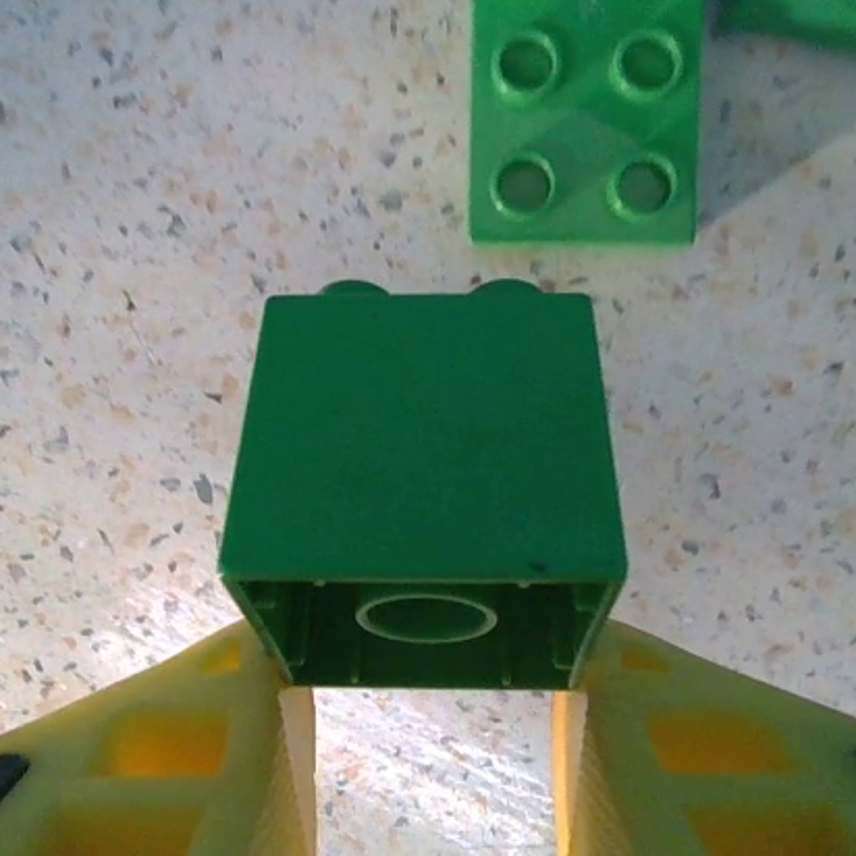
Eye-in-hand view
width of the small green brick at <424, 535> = 0.03 m
